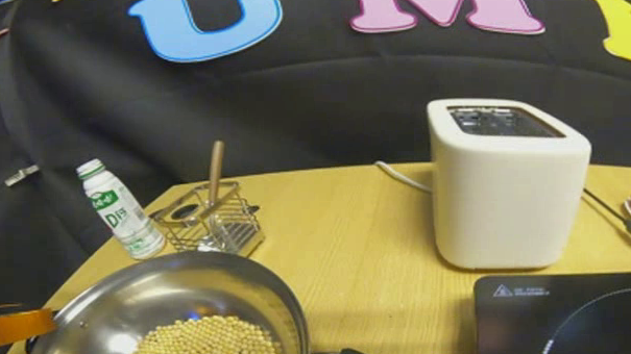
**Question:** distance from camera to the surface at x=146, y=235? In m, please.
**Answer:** Approx. 0.394 m.

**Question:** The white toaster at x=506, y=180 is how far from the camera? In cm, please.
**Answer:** Approx. 20.8 cm.

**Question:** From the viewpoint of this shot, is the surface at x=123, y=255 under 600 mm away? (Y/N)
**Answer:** Y.

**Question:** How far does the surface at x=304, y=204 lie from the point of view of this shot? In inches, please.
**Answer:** Approx. 19.1 in.

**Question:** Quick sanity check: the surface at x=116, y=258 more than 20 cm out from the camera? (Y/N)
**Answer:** Y.

